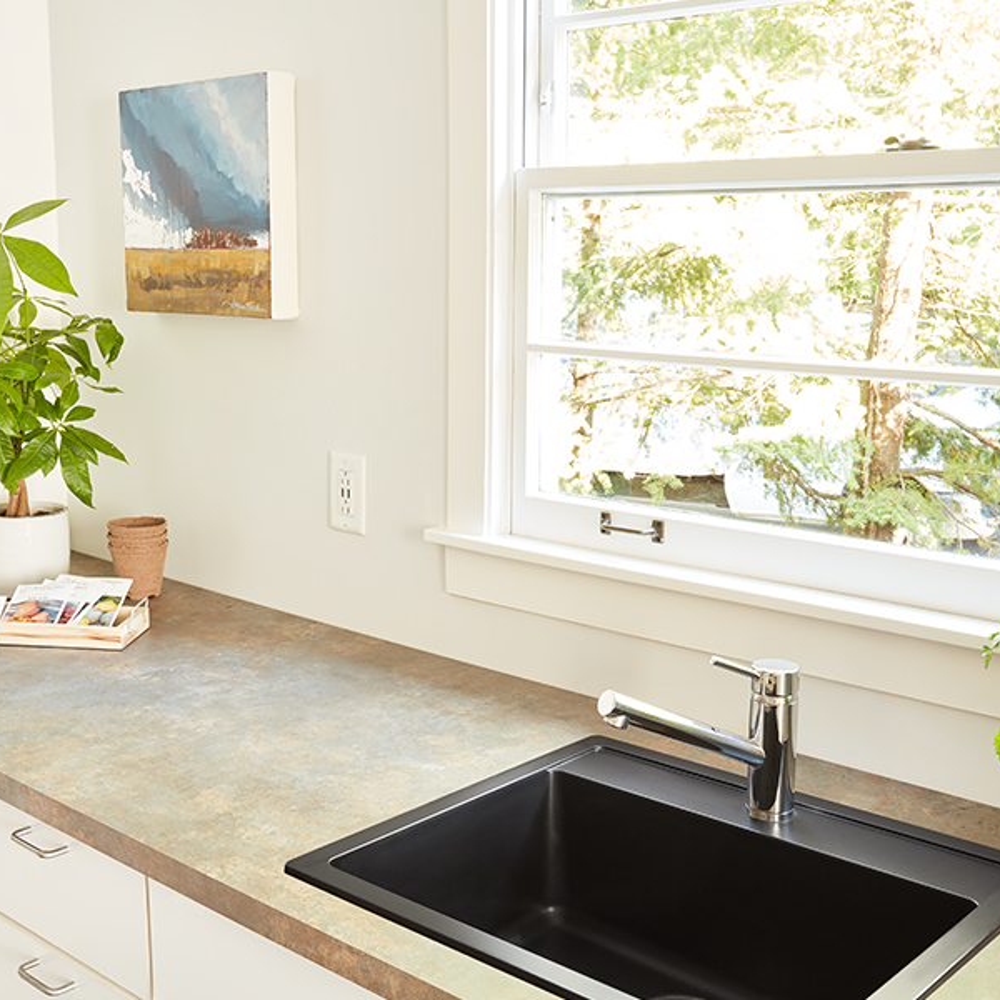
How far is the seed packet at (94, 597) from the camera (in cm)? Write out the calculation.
Edges: (55, 580), (131, 585)
Actual size ≈ 12.0 cm
Size in pixels = √((131 - 55)² + (585 - 580)²) = 76 px
Focal length ≈ 1280 px
Depth = focal length × actual size / size in pixels = 1280 × 12.0 / 76 = 202.1 cm
